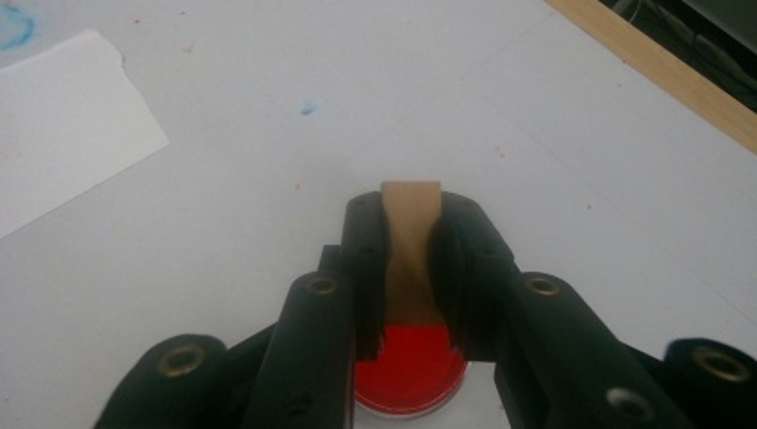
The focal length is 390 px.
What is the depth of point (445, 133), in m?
0.276
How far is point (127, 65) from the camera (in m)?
0.254
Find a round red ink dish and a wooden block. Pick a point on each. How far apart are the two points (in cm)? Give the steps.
Round red ink dish: at (407, 383), depth: about 18.6 cm
Wooden block: at (411, 199), depth: about 9.8 cm
Difference in the image plane: about 8.5 cm
Depth difference = 18.6 - 9.8 = 8.8 cm
Distance = sqrt(difference in the image plane^2 + depth difference^2) = sqrt(8.5^2 + 8.8^2) = 12.2 cm
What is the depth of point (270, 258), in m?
0.215
